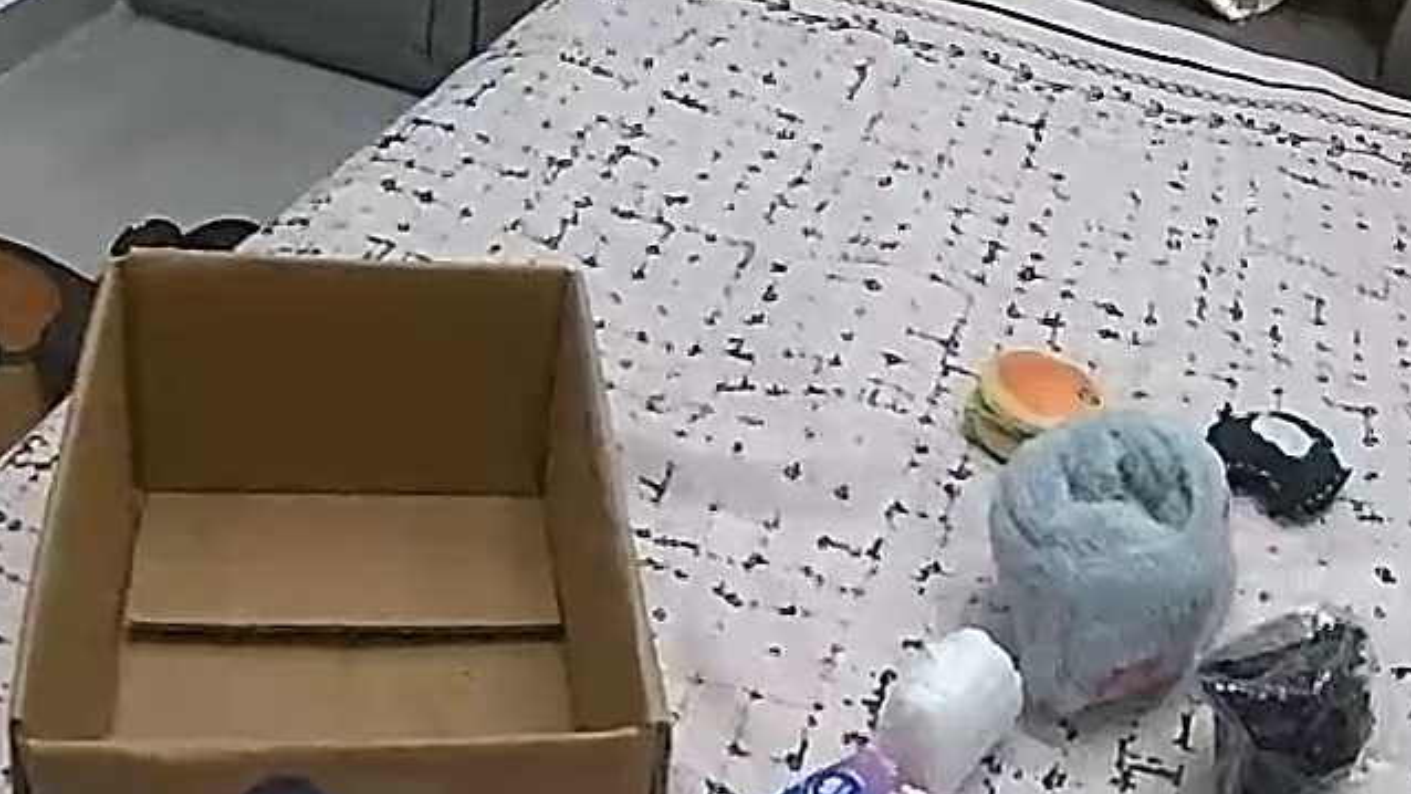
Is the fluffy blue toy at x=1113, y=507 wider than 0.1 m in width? No.
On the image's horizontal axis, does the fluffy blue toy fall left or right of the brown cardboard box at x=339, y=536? right
